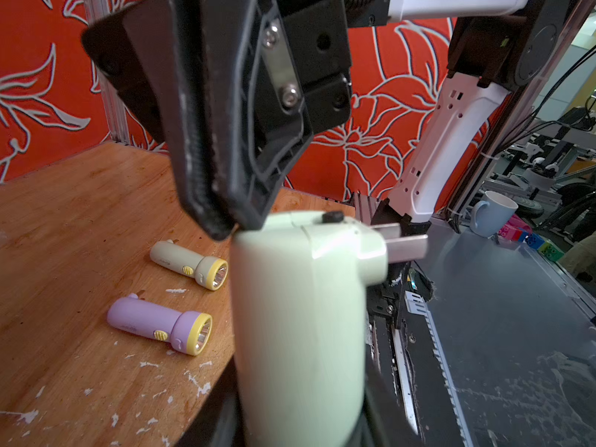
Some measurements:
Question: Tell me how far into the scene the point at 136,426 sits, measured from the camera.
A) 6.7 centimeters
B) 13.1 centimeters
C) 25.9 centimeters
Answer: C

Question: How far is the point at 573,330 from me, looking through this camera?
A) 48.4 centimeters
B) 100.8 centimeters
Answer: A

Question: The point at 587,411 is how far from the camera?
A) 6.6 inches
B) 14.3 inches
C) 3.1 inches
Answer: B

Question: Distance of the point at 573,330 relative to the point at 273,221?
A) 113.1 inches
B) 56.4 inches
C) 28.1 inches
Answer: C

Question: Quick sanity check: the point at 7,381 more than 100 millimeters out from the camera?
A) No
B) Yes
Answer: B

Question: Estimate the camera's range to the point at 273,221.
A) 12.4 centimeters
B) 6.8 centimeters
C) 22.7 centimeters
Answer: B

